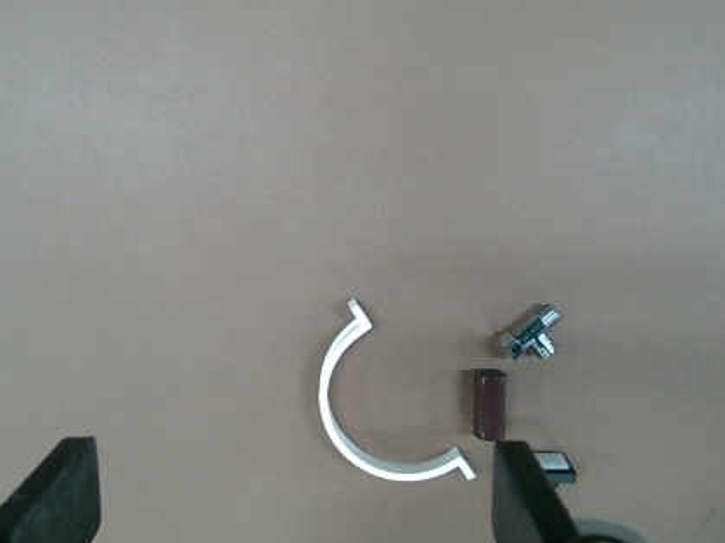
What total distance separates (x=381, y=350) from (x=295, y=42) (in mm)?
296

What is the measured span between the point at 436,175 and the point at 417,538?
1.151ft

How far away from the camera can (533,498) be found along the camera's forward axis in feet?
0.421

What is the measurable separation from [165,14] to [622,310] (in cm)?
50.5

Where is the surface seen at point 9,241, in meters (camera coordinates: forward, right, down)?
(0.605, -0.326, -0.028)

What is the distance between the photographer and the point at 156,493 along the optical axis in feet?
2.126

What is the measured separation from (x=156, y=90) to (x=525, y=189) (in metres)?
0.351

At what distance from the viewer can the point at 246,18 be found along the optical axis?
58.8 cm

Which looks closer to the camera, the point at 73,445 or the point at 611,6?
the point at 73,445

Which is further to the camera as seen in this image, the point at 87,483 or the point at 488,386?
the point at 488,386

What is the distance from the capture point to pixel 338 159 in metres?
0.611

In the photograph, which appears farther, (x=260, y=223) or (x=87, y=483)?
(x=260, y=223)

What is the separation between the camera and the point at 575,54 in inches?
24.00

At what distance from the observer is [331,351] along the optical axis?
617 mm

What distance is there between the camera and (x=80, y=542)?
0.142 m

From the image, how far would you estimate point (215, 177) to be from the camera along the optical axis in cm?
60.7

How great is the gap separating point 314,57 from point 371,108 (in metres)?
0.069

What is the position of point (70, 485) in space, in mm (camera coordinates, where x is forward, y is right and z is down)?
(137, -60, 43)

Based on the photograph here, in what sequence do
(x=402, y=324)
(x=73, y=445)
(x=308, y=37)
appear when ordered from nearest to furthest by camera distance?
(x=73, y=445), (x=308, y=37), (x=402, y=324)

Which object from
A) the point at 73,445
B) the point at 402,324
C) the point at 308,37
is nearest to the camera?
the point at 73,445

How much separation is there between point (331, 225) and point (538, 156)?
203 millimetres

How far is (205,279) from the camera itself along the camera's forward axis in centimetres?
62.0

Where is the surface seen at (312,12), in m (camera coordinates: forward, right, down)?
(0.591, -0.045, -0.234)
